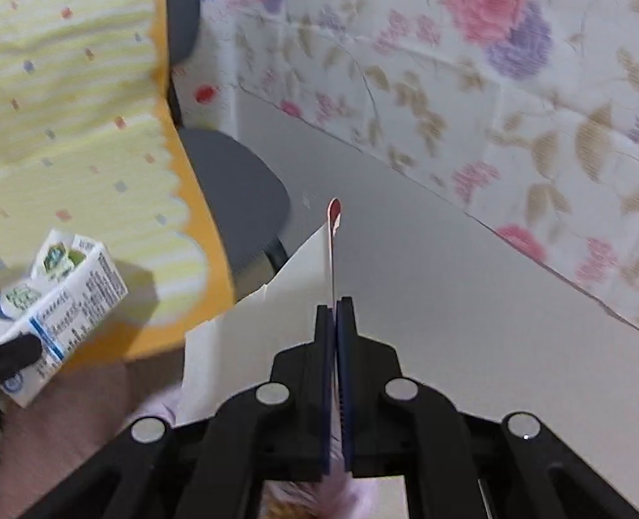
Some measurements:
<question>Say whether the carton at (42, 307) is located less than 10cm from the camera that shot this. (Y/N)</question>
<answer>N</answer>
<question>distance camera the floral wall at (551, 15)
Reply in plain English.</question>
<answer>In camera coordinates, the floral wall at (551, 15) has a depth of 29.0cm.</answer>
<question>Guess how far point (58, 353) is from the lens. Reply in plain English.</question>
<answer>Looking through the camera, point (58, 353) is about 19.1cm away.</answer>
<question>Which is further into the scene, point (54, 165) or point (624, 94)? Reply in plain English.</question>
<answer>Ranking point (54, 165) and point (624, 94) by depth, the farther comes out as point (54, 165).</answer>
